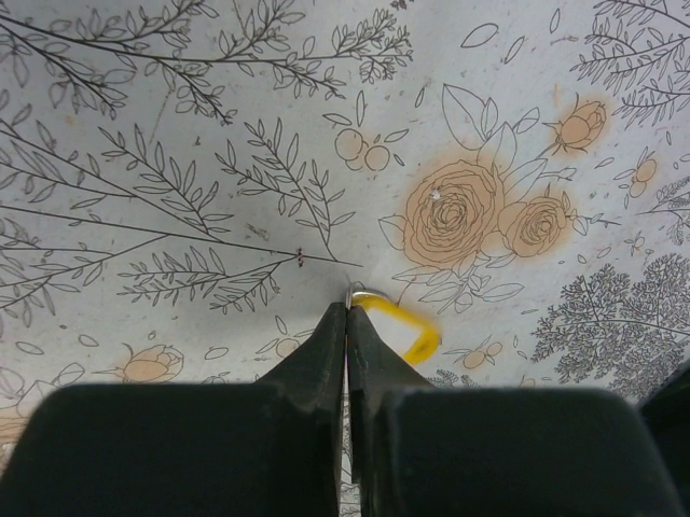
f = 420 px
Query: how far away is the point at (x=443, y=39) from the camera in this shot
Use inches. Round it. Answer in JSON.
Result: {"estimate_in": 5}
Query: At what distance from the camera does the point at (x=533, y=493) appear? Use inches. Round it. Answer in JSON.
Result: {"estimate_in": 1}
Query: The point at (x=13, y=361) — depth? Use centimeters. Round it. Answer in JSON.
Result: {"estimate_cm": 13}
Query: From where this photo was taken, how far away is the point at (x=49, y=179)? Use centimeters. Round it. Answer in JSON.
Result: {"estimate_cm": 11}
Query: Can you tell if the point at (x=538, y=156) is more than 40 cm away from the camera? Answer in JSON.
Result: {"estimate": false}
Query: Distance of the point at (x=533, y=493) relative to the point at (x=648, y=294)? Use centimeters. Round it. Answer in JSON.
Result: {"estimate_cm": 23}
